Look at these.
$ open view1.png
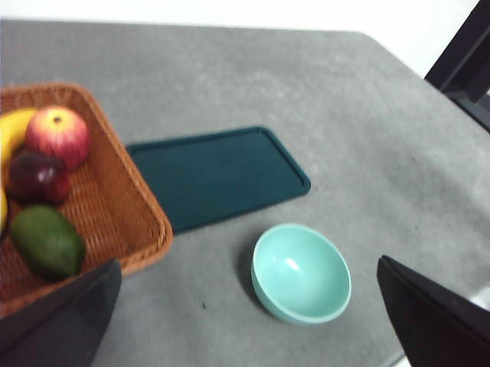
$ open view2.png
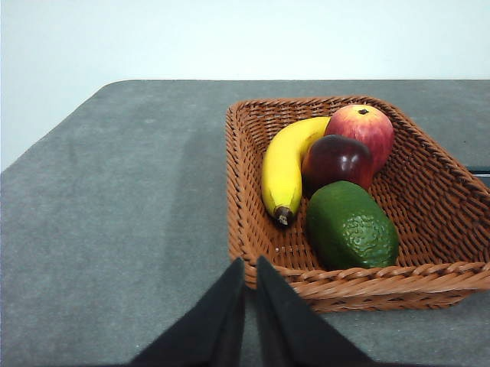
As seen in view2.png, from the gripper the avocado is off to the right.
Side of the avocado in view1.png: left.
